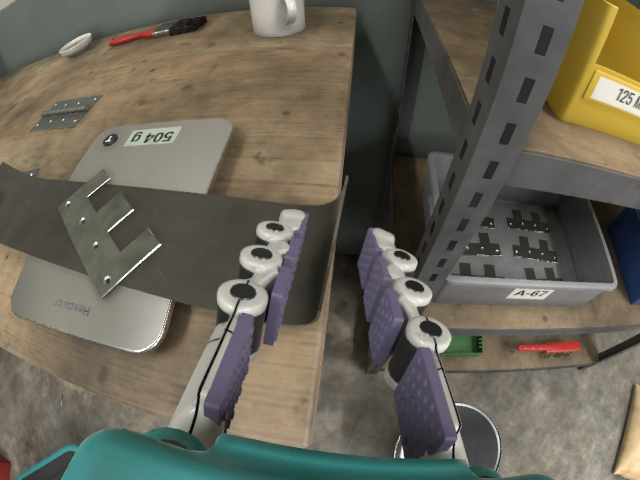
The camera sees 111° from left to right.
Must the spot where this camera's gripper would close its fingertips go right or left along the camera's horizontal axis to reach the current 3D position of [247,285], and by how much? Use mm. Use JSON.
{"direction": "left", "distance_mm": 27}

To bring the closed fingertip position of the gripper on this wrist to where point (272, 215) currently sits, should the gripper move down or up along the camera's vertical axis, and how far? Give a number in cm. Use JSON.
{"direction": "up", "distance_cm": 2.4}

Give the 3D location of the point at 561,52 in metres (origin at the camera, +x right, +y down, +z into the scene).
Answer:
(0.146, -0.113, 0.138)

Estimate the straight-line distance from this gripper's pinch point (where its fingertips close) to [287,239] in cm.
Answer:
2.6

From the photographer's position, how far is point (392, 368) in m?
0.100

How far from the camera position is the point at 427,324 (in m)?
0.096

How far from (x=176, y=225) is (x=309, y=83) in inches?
8.94

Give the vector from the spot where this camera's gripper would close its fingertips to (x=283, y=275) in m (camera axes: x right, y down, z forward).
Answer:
(-0.018, 0.004, -0.043)

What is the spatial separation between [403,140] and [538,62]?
0.634 metres

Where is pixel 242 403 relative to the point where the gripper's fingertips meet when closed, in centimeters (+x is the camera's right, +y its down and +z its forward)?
(-5.1, 8.7, 2.3)

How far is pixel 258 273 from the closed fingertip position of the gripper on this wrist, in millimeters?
50

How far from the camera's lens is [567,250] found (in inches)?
24.90

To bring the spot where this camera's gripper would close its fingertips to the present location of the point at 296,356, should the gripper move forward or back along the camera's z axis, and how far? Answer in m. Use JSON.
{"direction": "forward", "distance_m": 0.039}

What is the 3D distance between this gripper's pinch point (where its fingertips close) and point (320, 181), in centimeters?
12.5

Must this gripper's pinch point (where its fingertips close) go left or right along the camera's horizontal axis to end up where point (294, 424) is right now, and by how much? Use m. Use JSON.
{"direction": "left", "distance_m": 0.020}

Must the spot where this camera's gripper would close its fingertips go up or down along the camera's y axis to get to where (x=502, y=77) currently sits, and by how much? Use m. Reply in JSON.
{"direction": "up", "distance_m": 0.109}

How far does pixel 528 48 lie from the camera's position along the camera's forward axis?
0.144m

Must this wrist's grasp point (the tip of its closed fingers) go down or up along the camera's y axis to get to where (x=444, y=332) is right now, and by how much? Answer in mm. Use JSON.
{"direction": "down", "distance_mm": 21}

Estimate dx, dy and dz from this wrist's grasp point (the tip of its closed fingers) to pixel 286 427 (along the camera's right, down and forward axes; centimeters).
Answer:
(-2.5, 9.8, 1.6)

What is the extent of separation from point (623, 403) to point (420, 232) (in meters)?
1.249
